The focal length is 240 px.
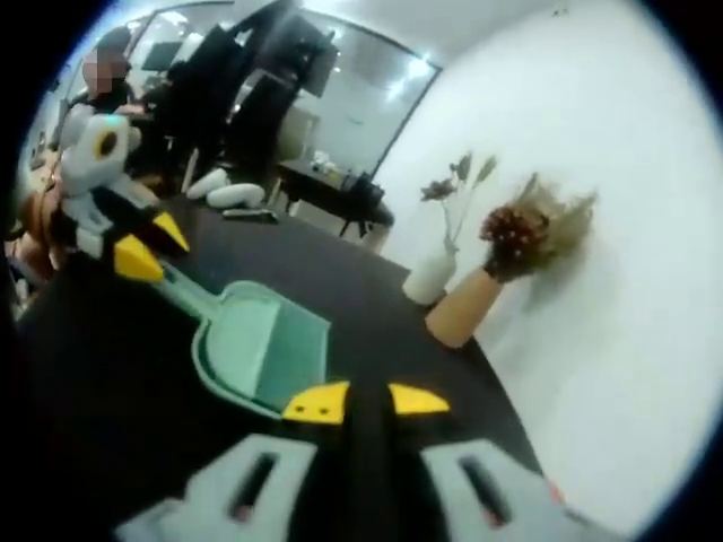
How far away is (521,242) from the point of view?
28.8cm

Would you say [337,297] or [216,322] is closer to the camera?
[216,322]

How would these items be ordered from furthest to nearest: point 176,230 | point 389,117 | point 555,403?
point 389,117 → point 555,403 → point 176,230

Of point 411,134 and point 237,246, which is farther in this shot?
point 411,134

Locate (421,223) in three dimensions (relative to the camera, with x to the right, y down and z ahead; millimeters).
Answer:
(205, -202, 933)

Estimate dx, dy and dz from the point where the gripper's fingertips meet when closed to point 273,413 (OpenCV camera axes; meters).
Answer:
(-0.083, 0.049, 0.015)

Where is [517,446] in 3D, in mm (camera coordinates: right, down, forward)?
(212, 252, 224)

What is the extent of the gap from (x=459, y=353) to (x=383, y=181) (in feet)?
5.468

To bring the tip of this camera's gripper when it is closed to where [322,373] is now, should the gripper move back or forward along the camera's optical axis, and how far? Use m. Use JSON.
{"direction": "forward", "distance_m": 0.077}

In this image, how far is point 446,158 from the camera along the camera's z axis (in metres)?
0.935

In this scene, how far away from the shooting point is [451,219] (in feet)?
1.418

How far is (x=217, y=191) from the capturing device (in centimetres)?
35.3

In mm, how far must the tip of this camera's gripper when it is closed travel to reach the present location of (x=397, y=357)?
176

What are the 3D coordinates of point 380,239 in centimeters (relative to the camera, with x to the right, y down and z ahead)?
(4.9, -18.3, 130.4)

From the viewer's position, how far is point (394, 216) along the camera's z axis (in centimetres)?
125.2

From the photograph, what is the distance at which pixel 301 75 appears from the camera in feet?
2.342

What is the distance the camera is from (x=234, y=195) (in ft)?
1.236

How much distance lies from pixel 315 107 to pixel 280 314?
2.265 m

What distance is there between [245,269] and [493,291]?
36.1cm

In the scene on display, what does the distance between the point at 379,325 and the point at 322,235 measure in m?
0.267

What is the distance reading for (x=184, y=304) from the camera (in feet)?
0.504

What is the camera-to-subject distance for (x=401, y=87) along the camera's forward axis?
1.767 m

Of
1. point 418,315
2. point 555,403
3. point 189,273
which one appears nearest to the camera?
point 189,273

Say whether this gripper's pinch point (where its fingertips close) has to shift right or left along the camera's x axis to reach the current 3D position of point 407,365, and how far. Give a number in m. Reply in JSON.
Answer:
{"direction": "right", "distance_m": 0.035}

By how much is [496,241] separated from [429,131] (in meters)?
1.299

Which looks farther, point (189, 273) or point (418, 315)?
point (418, 315)

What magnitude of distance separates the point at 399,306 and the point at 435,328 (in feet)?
0.249
